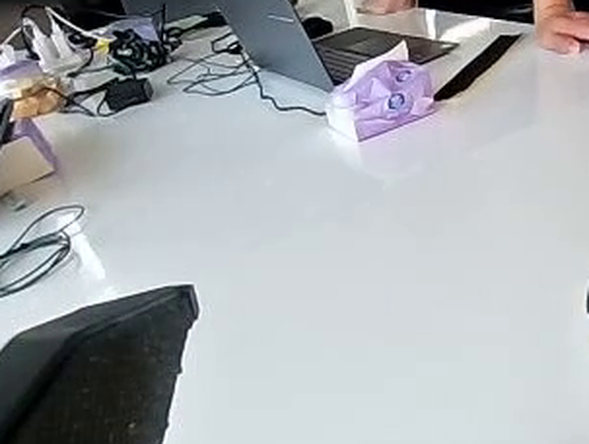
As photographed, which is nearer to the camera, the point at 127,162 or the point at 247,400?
the point at 247,400

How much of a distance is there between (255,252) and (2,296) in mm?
252

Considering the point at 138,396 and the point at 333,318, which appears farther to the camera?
the point at 333,318

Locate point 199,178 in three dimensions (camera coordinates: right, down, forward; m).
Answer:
(-0.116, -0.053, 0.766)

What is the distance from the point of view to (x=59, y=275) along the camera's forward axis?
626mm

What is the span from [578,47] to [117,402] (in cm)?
90.1

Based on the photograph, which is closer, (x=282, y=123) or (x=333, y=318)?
(x=333, y=318)

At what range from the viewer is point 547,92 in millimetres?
733

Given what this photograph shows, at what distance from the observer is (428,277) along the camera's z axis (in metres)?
0.47

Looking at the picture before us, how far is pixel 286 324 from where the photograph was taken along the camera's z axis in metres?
0.46

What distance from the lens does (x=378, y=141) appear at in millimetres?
730

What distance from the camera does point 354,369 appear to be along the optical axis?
397 mm

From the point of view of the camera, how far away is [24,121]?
3.114 ft

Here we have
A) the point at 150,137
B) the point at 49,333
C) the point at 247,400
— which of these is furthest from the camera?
the point at 150,137

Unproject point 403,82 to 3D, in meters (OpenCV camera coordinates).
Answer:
(0.138, -0.174, 0.741)

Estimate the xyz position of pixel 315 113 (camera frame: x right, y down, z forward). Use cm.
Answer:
(3.3, -15.4, 86.1)

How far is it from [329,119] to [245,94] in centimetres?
26.9

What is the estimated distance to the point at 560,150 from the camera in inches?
23.44

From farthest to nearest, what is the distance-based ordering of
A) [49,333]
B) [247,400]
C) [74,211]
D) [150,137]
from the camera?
[150,137] → [74,211] → [247,400] → [49,333]

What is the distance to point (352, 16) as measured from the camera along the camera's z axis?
132.7cm

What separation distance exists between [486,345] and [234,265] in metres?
0.26

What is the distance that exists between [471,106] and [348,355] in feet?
1.52

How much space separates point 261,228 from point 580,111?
1.297 ft
